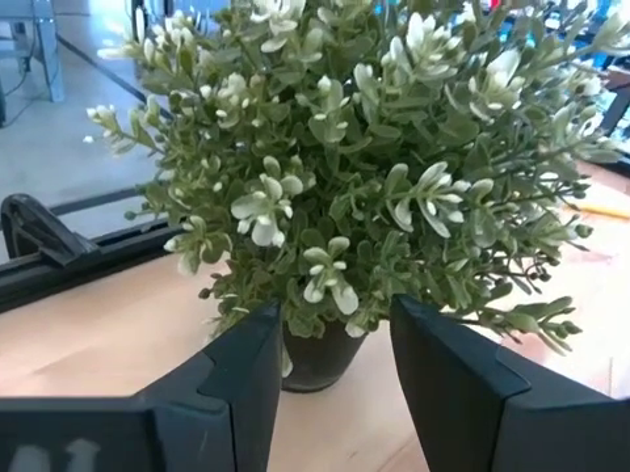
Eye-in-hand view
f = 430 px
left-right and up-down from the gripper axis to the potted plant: 1.4 cm right, 4.0 cm up
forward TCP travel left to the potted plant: 4.0 cm
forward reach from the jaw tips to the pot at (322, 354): 9.0 cm
